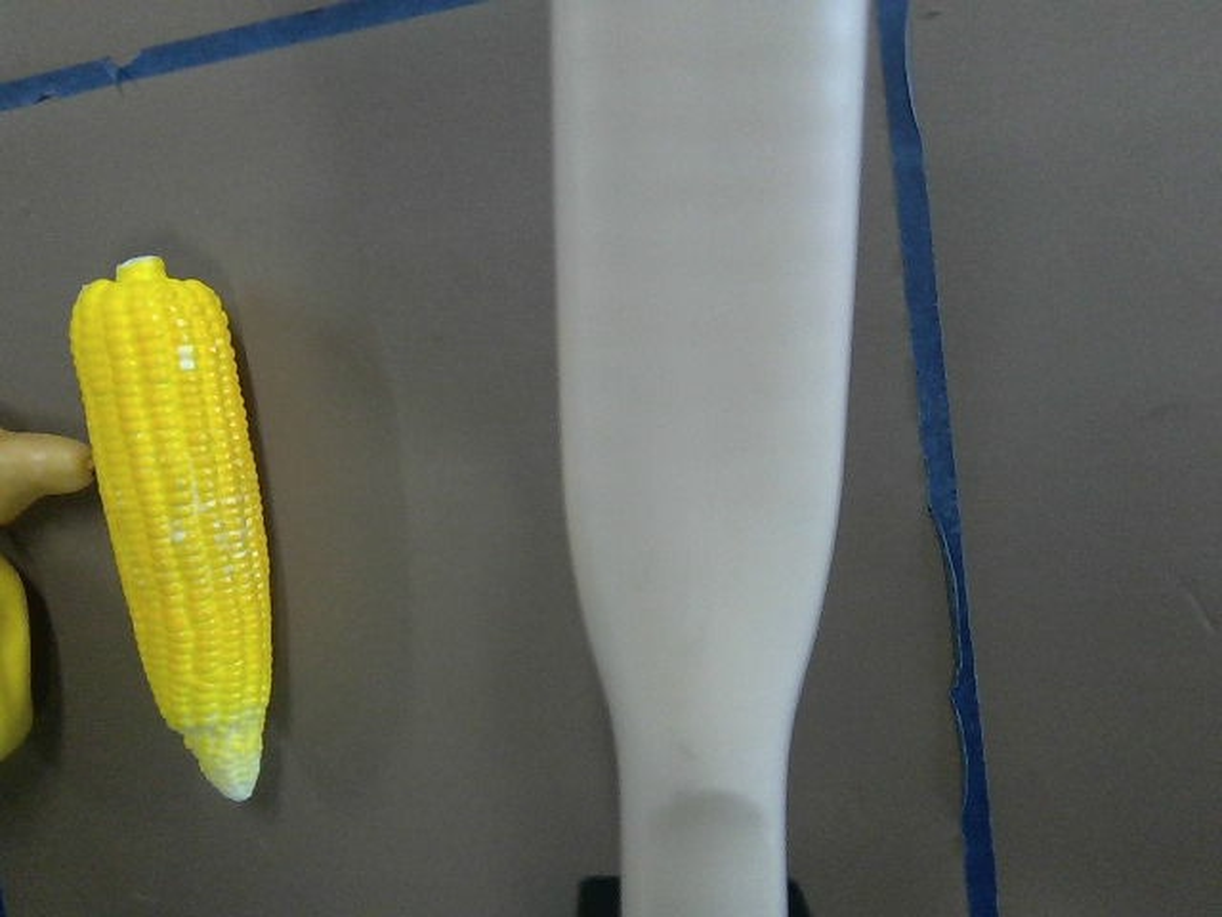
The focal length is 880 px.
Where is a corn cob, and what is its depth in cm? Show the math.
Pixel: (149, 333)
Edges: (134, 261), (242, 798)
Size in the image = √((242 - 134)² + (798 - 261)²) = 548 px
Physical size ≈ 19.3 cm
Depth = focal length × physical size / size in the image = 880 × 19.3 / 548 = 31.0 cm
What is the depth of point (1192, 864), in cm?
29.7
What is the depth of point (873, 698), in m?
0.306
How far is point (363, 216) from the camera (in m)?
0.312
